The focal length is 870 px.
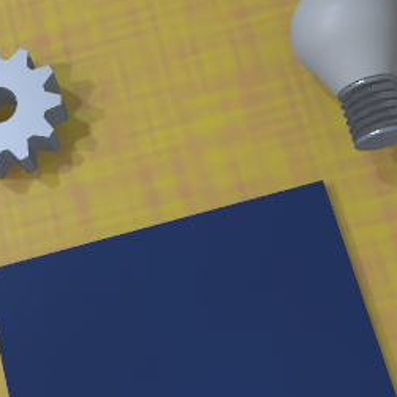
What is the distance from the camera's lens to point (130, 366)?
0.858 ft

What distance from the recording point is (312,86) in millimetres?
290

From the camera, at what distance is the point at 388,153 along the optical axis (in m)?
0.28

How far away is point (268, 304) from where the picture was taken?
0.27 metres

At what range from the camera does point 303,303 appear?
266 mm

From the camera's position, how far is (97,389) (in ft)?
0.85

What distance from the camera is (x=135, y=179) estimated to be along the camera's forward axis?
28.2 cm

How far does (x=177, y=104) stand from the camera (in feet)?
0.95

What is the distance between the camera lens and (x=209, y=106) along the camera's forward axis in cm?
28.8
